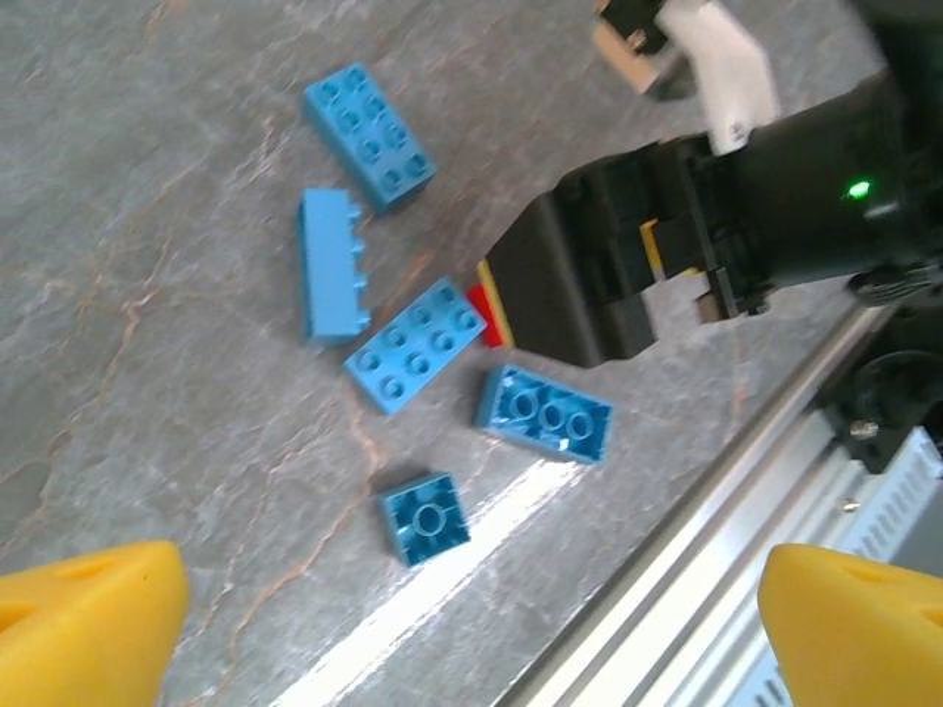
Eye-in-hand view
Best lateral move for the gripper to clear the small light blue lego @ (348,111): right.
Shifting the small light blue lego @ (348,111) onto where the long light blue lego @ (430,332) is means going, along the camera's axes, 1.5 inches to the right, 4.0 inches down and 0.1 inches forward.
